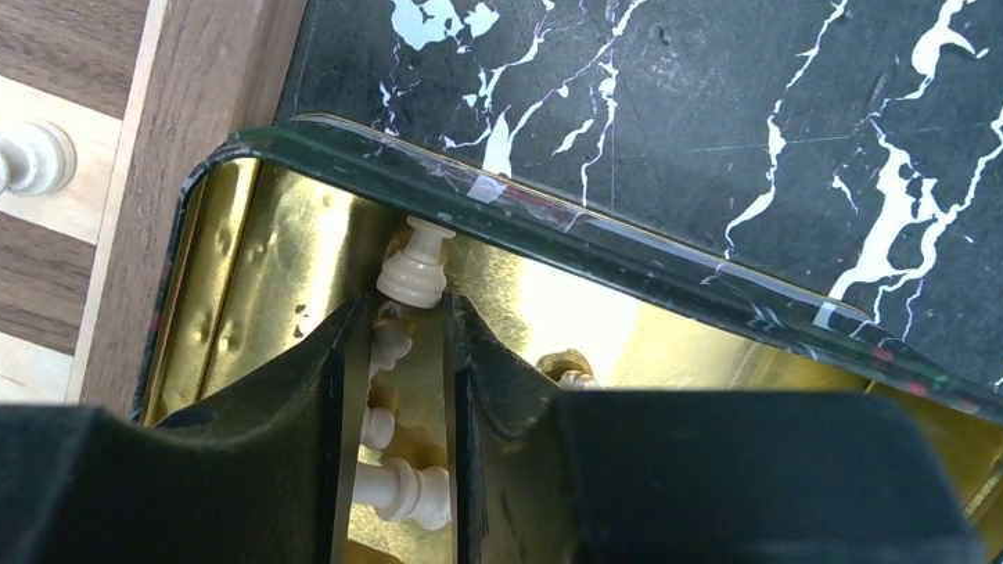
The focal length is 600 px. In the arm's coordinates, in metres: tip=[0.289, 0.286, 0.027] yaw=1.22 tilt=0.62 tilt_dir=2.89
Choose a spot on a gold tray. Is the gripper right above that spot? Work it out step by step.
Gold tray: at (288, 241)
Spot straight below the gripper: (405, 299)
Error right in the picture ≈ -0.030 m
Error up in the picture ≈ 0.015 m
Picture right, in the arm's axes = (cos(yaw), sin(yaw)) = (cos(1.22), sin(1.22)) = (0.344, 0.939)
Picture up, in the arm's axes = (-sin(yaw), cos(yaw)) = (-0.939, 0.344)
Move = error right × picture right + error up × picture up = -0.030 × (0.344, 0.939) + 0.015 × (-0.939, 0.344) = (-0.024, -0.023) m
Target = tip + move = (0.289, 0.286) + (-0.024, -0.023) = (0.265, 0.263) m
Distance to move = √((-0.024)² + (-0.023)²) = 0.033 m
Lined up (within 0.02 m)? 0.033 ≥ 0.02, so no
